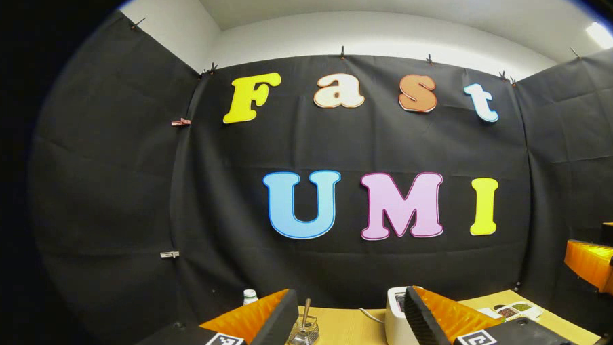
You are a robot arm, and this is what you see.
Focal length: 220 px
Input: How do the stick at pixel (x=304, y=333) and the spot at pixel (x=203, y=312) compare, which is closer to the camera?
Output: The stick at pixel (x=304, y=333).
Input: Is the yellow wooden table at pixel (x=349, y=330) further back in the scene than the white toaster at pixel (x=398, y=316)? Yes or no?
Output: Yes.
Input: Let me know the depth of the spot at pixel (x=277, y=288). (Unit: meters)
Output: 0.82 meters.
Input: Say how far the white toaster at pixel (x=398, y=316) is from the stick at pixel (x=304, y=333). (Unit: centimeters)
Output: 27 centimeters.
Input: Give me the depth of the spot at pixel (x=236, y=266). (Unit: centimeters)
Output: 87 centimeters.
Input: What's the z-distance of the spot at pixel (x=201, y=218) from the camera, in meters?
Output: 0.93 meters.
